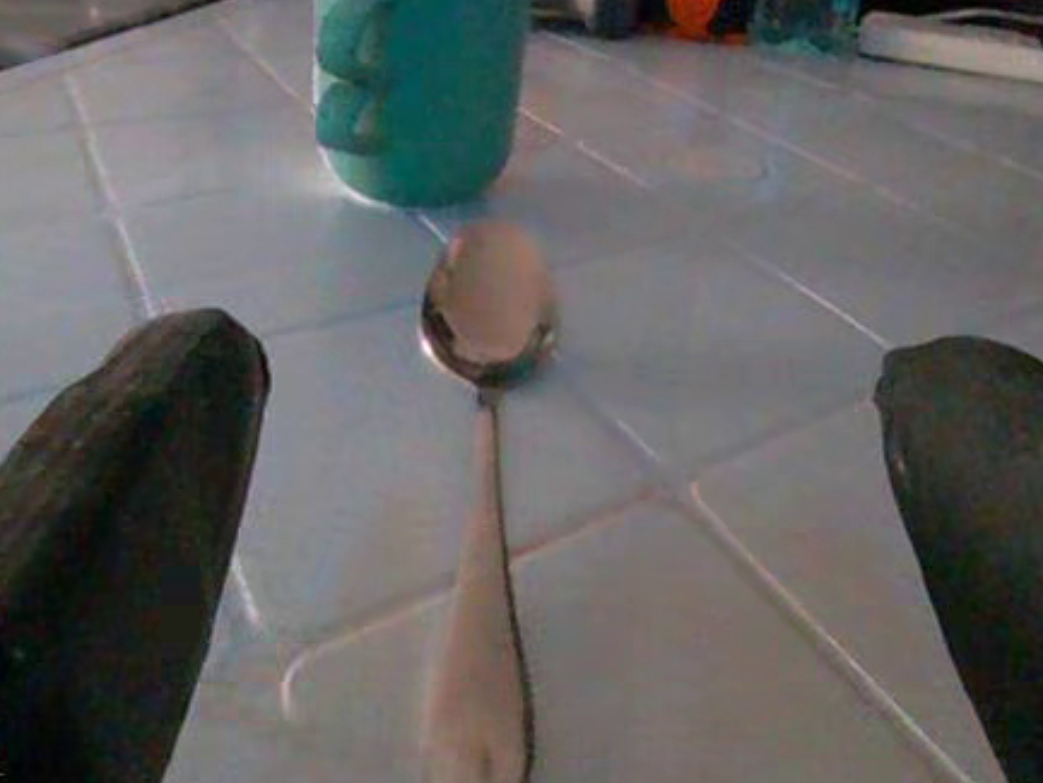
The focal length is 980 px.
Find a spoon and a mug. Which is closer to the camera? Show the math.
Spoon: pixel (487, 304), depth ≈ 27.9 cm
Mug: pixel (417, 10), depth ≈ 31.7 cm
Compare the depths: 27.9 < 31.7
Answer: spoon
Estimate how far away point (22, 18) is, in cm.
60.8
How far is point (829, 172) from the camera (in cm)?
44.8
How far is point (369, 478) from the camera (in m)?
0.224
